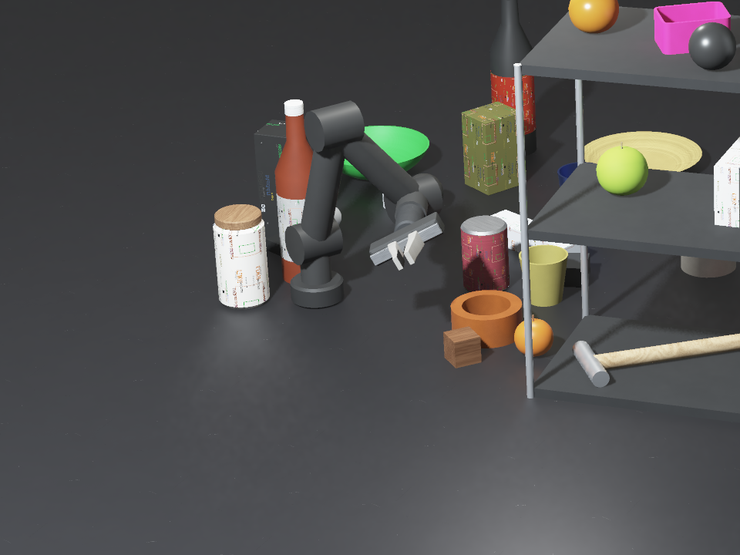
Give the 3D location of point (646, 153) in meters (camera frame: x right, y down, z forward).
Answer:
(0.484, -0.218, 5.505)

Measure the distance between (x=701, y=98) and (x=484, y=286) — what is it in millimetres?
920

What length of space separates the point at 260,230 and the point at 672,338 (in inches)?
26.75

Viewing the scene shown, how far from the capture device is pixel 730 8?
6.17 metres

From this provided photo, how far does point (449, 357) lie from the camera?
478.8 cm

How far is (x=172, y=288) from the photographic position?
16.735ft

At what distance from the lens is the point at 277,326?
4.95 meters

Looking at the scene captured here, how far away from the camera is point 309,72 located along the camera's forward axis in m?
5.98

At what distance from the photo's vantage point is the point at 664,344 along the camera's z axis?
15.465ft

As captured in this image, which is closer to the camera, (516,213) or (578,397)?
(578,397)

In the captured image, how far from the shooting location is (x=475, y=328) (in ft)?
15.82

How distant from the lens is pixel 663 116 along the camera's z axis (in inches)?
223.13

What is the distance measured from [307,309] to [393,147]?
643 millimetres

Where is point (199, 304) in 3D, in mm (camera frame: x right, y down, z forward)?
(-274, 43, 5040)

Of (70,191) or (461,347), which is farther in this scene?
(70,191)

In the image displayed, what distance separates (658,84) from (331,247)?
78.0 cm

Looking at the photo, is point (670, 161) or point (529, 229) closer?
point (529, 229)
